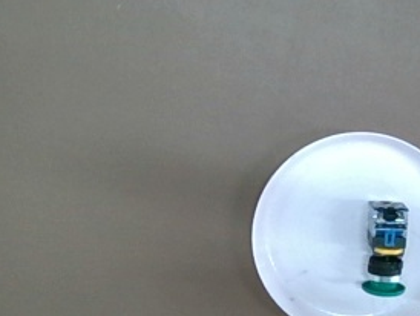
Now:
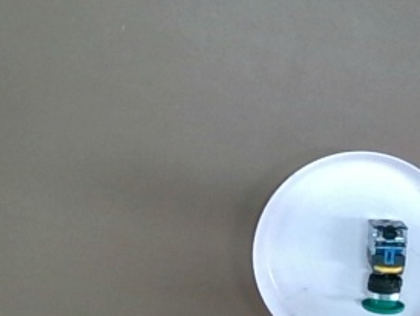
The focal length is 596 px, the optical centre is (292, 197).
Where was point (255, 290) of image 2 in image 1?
[254, 273]
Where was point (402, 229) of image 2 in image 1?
[403, 210]
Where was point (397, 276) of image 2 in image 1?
[398, 258]
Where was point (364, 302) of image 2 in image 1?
[364, 285]
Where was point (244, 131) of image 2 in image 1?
[243, 112]
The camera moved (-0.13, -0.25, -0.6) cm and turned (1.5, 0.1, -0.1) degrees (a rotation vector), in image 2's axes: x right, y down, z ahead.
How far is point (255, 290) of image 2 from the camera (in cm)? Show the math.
In image 1: (254, 273)
Lens distortion: small
Corrected for the turn = (254, 273) rotated by (-1.5, -0.1, 0.1) degrees = (253, 289)
Shift in x = 253 - 255 = -2 px, too small to triangulate
Depth by eye ≈ 54.8 cm
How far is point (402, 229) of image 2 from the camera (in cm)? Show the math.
In image 1: (403, 210)
Lens distortion: small
Corrected for the turn = (403, 210) rotated by (-1.5, -0.1, 0.1) degrees = (402, 226)
Shift in y = 226 - 229 = -3 px, too small to triangulate
Depth by eye ≈ 51.1 cm
